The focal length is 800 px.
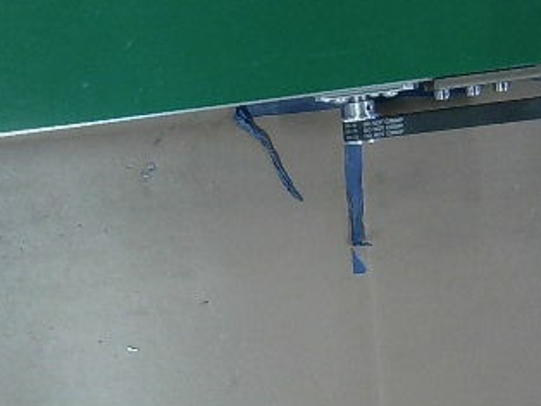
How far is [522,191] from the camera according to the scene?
0.465 meters

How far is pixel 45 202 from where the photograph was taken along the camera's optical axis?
0.467m

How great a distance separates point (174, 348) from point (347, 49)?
0.206 m

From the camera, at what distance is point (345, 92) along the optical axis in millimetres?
387

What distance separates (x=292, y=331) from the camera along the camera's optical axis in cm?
47.5

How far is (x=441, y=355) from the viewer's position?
47.6 centimetres

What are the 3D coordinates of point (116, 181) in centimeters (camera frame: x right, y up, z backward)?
(-9.0, 1.2, -46.5)

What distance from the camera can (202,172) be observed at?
0.465 m

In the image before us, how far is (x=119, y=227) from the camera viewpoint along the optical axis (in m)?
0.469

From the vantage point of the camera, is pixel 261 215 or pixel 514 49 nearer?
pixel 514 49

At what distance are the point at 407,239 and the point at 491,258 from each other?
0.166 feet

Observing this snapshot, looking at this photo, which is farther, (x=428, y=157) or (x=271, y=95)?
(x=428, y=157)

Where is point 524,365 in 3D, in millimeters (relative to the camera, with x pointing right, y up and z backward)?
(151, -97, -476)

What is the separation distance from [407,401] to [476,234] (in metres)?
0.108

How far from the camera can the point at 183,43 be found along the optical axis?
15.23 inches

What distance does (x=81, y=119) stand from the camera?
0.387 metres

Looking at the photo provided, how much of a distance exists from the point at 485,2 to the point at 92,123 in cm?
19.4

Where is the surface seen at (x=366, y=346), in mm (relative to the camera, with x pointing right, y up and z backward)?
(57, -86, -475)

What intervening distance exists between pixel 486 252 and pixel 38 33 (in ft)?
0.898

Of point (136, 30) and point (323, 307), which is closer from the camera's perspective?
point (136, 30)

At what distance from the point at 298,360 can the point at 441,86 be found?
18.6 cm
